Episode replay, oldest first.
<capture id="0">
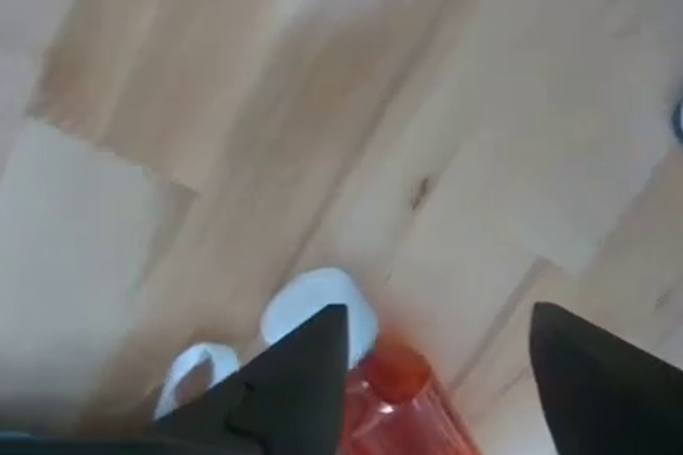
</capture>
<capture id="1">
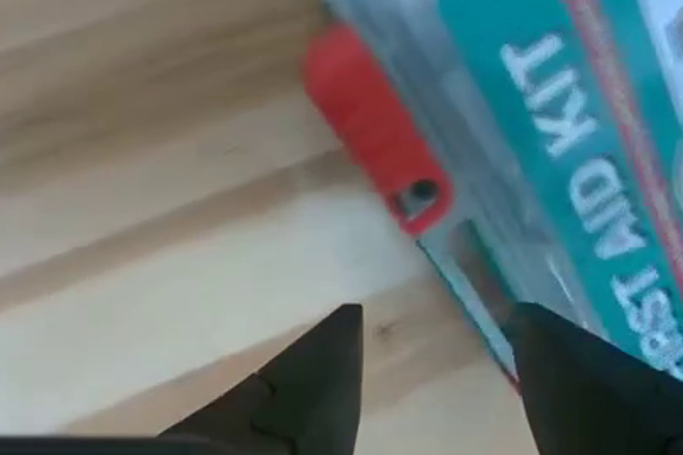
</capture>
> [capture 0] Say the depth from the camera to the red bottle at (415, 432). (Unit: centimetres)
The z-distance from the camera to the red bottle at (415, 432) is 18.2 cm.
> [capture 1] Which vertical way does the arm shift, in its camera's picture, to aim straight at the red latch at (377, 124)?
The gripper, to aim squarely at the red latch at (377, 124), must move in the image up.
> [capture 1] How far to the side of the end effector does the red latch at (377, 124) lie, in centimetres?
Compared with the fingertips, the red latch at (377, 124) sits off to the side by 1.2 cm left.
